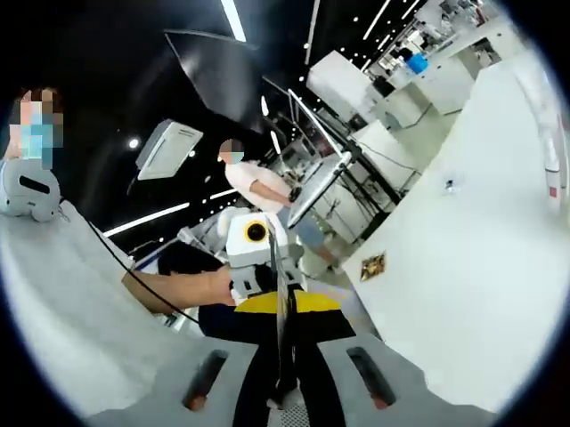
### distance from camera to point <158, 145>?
roughly 183 cm

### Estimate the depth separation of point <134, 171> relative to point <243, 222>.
roughly 189 cm

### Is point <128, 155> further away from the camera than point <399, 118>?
no

